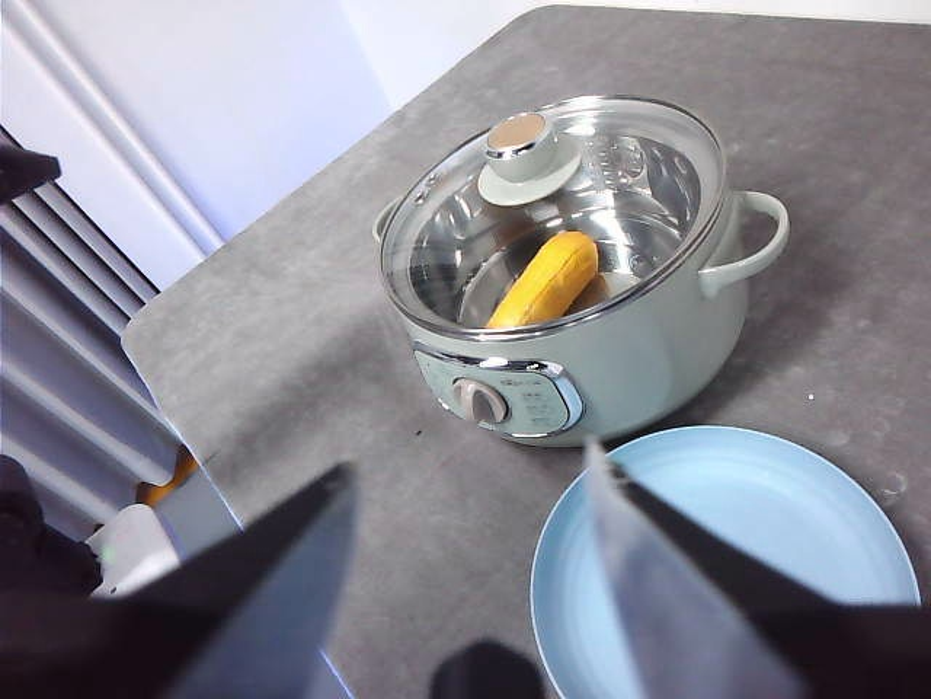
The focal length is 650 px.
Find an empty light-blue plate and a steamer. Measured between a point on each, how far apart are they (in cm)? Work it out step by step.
Empty light-blue plate: at (771, 510), depth ≈ 38.8 cm
Steamer: at (639, 351), depth ≈ 38.7 cm
Offset in the image plane ≈ 12.2 cm
Depth offset = 38.8 - 38.7 = 0.1 cm
Total distance = √(offset in the image plane² + depth offset²) = √(12.2² + 0.1²) = 12.2 cm
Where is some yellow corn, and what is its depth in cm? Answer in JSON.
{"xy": [541, 280], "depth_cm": 47.5}
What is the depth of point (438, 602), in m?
0.432
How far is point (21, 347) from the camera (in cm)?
138.2
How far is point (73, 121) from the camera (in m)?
1.252
